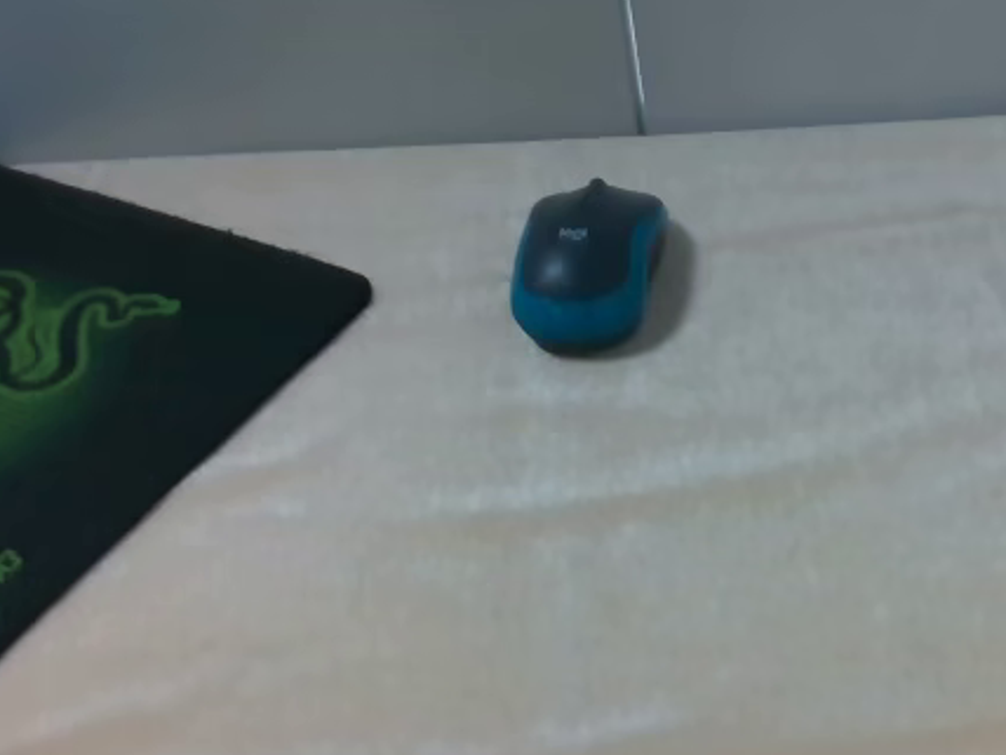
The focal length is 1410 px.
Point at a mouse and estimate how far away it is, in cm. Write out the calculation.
Position in the image: (588, 264)
Edge pixels: (518, 249), (650, 286)
Span in the image = √((650 - 518)² + (286 - 249)²) = 137 px
True span ≈ 5.3 cm
Depth = focal length × true span / span in the image = 1410 × 5.3 / 137 = 54.5 cm
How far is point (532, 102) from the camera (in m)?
0.667
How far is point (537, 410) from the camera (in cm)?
54.6
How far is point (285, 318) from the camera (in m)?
0.593
